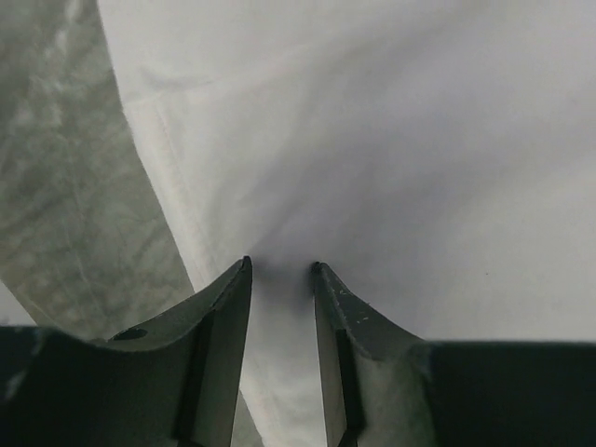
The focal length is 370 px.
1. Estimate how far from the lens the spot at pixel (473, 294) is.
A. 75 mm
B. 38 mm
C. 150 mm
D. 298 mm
C. 150 mm
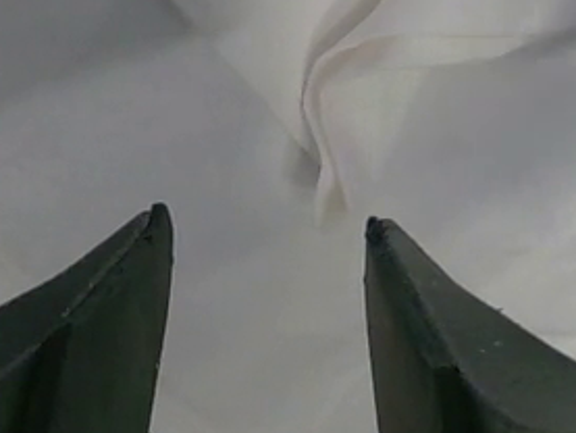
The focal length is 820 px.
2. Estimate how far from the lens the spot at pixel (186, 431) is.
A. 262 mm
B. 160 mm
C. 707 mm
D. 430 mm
A. 262 mm
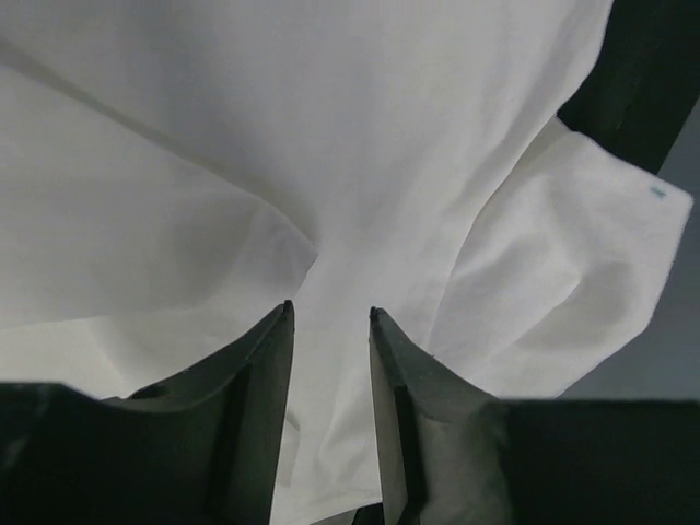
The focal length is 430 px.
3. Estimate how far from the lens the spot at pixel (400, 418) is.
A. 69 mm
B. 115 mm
A. 69 mm
